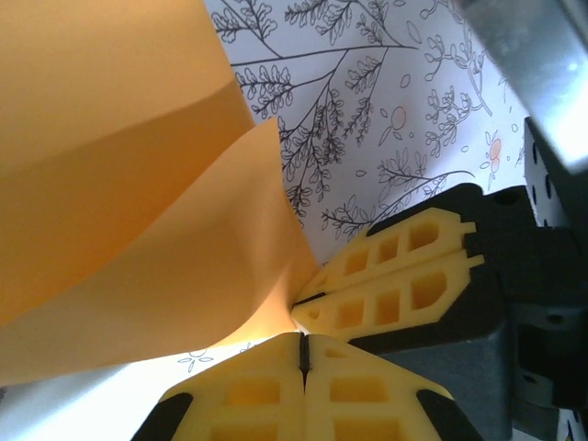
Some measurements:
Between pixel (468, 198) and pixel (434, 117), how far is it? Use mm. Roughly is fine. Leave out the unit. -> 65
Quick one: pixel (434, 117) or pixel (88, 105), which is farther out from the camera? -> pixel (434, 117)
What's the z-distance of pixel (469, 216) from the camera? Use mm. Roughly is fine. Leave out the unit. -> 97
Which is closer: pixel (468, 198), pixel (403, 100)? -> pixel (468, 198)
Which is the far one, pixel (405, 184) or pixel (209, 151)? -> pixel (405, 184)
